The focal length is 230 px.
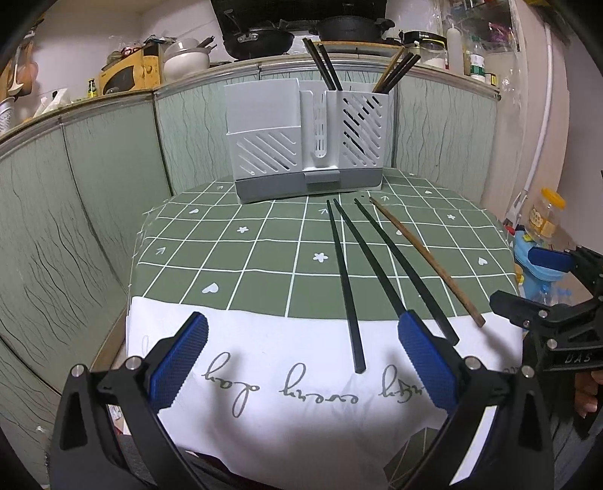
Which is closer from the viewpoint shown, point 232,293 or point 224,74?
point 232,293

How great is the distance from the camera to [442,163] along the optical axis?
0.69 m

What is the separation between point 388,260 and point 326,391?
0.471 ft

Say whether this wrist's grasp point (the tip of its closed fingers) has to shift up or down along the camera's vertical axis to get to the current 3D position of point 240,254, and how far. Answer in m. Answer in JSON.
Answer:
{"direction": "up", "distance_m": 0.030}

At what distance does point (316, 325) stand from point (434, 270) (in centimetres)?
13.4

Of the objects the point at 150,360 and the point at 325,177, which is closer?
the point at 150,360

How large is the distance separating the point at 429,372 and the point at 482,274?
194mm

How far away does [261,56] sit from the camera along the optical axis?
76.2cm

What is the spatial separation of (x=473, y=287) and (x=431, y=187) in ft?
0.89

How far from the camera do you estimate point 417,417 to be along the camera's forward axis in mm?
101

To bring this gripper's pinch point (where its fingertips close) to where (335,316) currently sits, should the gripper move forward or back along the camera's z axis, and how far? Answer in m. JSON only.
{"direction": "forward", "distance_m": 0.043}

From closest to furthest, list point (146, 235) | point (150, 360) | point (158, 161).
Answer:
point (150, 360) < point (146, 235) < point (158, 161)

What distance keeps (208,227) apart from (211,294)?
4.95 inches

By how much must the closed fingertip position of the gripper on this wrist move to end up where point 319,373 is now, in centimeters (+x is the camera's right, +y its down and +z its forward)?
(1.2, 4.5, 0.5)

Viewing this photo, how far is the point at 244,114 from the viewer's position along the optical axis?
28.1cm

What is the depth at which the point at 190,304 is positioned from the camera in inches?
7.25

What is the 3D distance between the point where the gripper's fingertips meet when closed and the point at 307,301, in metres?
0.06

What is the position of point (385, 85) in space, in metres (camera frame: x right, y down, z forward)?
(0.123, -0.244, 0.262)

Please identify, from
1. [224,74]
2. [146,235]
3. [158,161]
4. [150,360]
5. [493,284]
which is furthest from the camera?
[158,161]

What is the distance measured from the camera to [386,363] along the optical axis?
137 millimetres

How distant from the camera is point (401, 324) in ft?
0.35

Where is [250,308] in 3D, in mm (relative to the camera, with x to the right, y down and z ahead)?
(-42, 47, 182)

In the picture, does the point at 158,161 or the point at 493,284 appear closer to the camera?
the point at 493,284

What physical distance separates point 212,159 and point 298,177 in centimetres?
61.9

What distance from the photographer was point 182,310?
0.18m

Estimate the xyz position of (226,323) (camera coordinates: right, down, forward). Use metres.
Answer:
(-0.059, 0.057, 0.168)

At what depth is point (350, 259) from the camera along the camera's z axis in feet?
0.74
